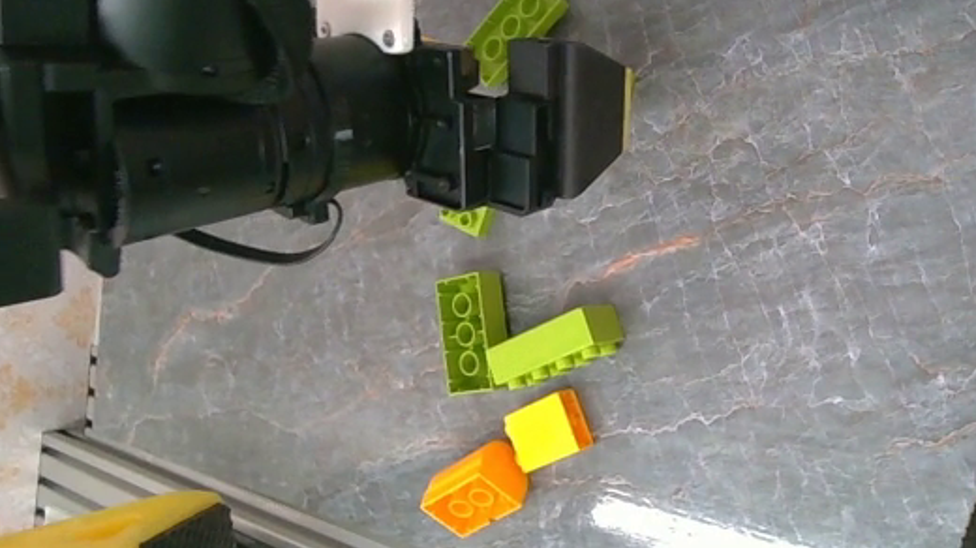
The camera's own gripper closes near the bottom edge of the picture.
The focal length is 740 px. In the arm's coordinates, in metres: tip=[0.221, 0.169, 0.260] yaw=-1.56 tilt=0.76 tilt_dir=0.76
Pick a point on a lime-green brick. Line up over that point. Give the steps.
Lime-green brick: pixel (470, 297)
Where the gripper would land: (920, 370)
Error right in the picture: about -0.223 m
Error up in the picture: about 0.030 m
Picture right, in the arm's axes = (cos(yaw), sin(yaw)) = (cos(-1.56), sin(-1.56)) = (0.011, -1.000)
Picture up, in the arm's axes = (-sin(yaw), cos(yaw)) = (1.000, 0.011)
Move = error right * picture right + error up * picture up = -0.223 * (0.011, -1.000) + 0.030 * (1.000, 0.011) = (0.028, 0.223) m
New position = tip + move = (0.221, 0.169) + (0.028, 0.223) = (0.249, 0.392) m
Distance to move = sqrt(0.028^2 + 0.223^2) = 0.225 m
Already lined up (within 0.02 m)? 0.225 >= 0.02, so no
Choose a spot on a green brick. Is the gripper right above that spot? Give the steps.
Green brick: pixel (588, 334)
Where the gripper would land: (920, 370)
Error right in the picture: about -0.141 m
Error up in the picture: about 0.013 m
Picture right, in the arm's axes = (cos(yaw), sin(yaw)) = (cos(-1.56), sin(-1.56)) = (0.011, -1.000)
Picture up, in the arm's axes = (-sin(yaw), cos(yaw)) = (1.000, 0.011)
Move = error right * picture right + error up * picture up = -0.141 * (0.011, -1.000) + 0.013 * (1.000, 0.011) = (0.011, 0.141) m
New position = tip + move = (0.221, 0.169) + (0.011, 0.141) = (0.232, 0.310) m
Distance to move = sqrt(0.011^2 + 0.141^2) = 0.141 m
Lined up (within 0.02 m)? 0.141 >= 0.02, so no
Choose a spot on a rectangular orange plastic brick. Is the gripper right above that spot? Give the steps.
Rectangular orange plastic brick: pixel (479, 490)
Where the gripper would land: (920, 370)
Error right in the picture: about -0.210 m
Error up in the picture: about -0.070 m
Picture right, in the arm's axes = (cos(yaw), sin(yaw)) = (cos(-1.56), sin(-1.56)) = (0.011, -1.000)
Picture up, in the arm's axes = (-sin(yaw), cos(yaw)) = (1.000, 0.011)
Move = error right * picture right + error up * picture up = -0.210 * (0.011, -1.000) + (-0.070) * (1.000, 0.011) = (-0.072, 0.209) m
New position = tip + move = (0.221, 0.169) + (-0.072, 0.209) = (0.149, 0.378) m
Distance to move = sqrt((-0.072)^2 + 0.209^2) = 0.221 m
Lined up (within 0.02 m)? 0.221 >= 0.02, so no
